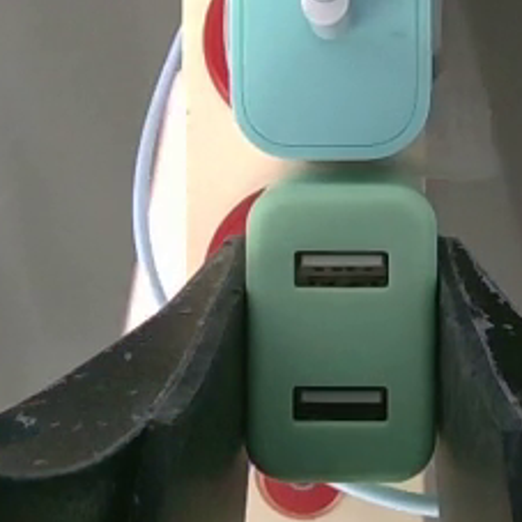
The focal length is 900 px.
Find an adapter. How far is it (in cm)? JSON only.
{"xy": [341, 249], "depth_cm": 12.0}
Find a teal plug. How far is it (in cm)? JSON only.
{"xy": [348, 95], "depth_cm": 12.2}
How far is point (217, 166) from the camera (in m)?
0.16
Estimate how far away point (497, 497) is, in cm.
6.9
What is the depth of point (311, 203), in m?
0.12
